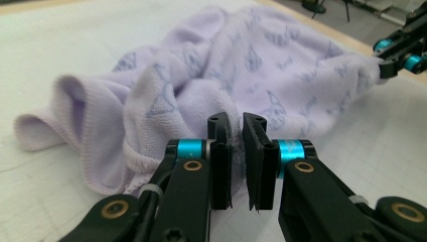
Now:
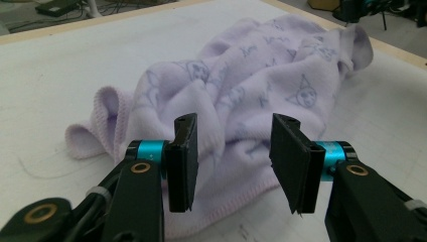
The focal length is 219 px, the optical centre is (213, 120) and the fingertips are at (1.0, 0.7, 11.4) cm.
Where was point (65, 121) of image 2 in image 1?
[12, 111]
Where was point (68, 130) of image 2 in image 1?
[18, 121]
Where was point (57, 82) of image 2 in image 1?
[4, 69]
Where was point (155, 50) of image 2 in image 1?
[117, 37]
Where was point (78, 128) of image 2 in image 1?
[29, 118]
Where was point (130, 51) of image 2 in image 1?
[89, 37]
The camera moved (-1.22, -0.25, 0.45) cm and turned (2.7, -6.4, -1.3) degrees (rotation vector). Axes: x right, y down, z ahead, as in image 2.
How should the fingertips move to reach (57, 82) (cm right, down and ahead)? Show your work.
Same point in image 1: (4, 69)
Lens distortion: small
Corrected for the turn = (4, 69) rotated by (-2.7, 6.4, 1.3) degrees = (49, 80)
Shift in x = 49 - 57 = -8 px, too small to triangulate
Depth by eye ≈ 23.0 cm
Right of the camera ≈ -16.5 cm
Down from the camera ≈ -4.1 cm
From the fingertips = (right, down, depth) - fingertips = (-16.5, -4.1, 23.0) - (1.0, 0.7, 11.4) = (-17.5, -4.8, 11.6) cm
If I closed now, would that point be between the fingertips? no
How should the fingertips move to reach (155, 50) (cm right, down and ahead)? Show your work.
Same point in image 1: (117, 37)
Lens distortion: small
Corrected for the turn = (117, 37) rotated by (-2.7, 6.4, 1.3) degrees = (148, 50)
Shift in x = 148 - 155 = -7 px, too small to triangulate
Depth by eye ≈ 29.2 cm
Right of the camera = (x - centre x) * depth / focal length = (155 - 213) * 29.2 / 219 = -7.7 cm
Down from the camera = (y - centre y) * depth / focal length = (50 - 120) * 29.2 / 219 = -9.3 cm
From the fingertips = (right, down, depth) - fingertips = (-7.7, -9.3, 29.2) - (1.0, 0.7, 11.4) = (-8.7, -10.0, 17.8) cm
If I closed now, would that point be between the fingertips? no
